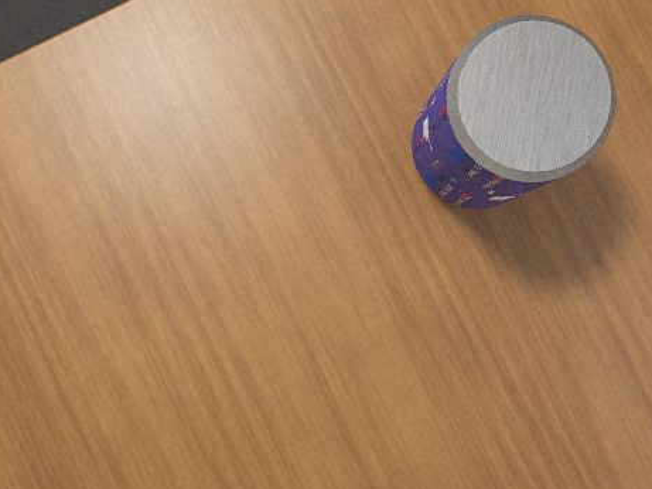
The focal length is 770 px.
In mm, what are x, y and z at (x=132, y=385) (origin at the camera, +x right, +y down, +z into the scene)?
(-111, 81, 432)

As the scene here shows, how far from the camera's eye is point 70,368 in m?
0.431

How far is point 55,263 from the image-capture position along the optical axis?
43.5 centimetres

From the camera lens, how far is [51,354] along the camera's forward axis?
1.415 feet

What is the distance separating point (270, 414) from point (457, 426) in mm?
106

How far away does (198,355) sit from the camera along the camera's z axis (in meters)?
0.435

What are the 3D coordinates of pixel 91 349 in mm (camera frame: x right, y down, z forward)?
(-135, 61, 432)

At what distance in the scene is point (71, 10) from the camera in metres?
1.270

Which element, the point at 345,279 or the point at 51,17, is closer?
the point at 345,279

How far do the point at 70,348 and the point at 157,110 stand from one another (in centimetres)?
14.7

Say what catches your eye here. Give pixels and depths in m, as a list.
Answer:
- can (514, 112): 0.339 m

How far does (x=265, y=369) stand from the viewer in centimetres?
43.6

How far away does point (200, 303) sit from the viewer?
0.437 m

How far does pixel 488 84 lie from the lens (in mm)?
339

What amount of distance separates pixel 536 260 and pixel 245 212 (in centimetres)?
16.9

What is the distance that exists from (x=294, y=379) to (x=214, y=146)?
0.142m
